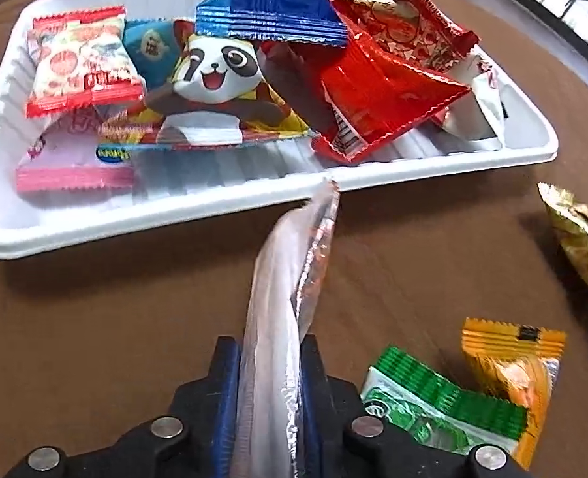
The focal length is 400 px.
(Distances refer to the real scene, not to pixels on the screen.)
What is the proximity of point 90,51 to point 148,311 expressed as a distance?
10.0cm

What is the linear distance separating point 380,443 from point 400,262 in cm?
9.6

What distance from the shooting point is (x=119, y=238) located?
142mm

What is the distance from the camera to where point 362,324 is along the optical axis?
140mm

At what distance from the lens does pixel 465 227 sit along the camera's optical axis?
173mm

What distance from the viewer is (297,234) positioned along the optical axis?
11.4 cm

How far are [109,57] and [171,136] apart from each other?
0.140ft

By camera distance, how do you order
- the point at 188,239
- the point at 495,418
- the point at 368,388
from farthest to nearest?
the point at 188,239
the point at 368,388
the point at 495,418

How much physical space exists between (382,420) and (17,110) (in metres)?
0.173

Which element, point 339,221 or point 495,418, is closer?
point 495,418

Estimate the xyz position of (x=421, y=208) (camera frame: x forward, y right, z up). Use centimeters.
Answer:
(17.4, 5.7, 1.4)

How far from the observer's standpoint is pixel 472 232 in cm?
17.2

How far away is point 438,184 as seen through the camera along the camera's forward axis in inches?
7.25

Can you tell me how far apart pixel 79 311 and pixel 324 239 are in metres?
0.086

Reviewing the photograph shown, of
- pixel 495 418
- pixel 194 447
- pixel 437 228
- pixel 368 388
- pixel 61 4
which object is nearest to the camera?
pixel 194 447

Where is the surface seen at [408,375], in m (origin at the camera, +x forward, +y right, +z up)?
(0.125, 0.038, -0.044)

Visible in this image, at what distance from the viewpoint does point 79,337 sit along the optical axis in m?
0.120

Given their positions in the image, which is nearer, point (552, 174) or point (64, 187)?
point (64, 187)

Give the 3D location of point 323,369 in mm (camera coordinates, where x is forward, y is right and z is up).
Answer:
(94, 7, -31)

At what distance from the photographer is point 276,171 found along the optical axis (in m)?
0.168

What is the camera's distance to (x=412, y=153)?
0.191 m

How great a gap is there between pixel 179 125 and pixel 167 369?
0.082 m

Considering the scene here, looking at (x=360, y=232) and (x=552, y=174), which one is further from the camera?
(x=552, y=174)
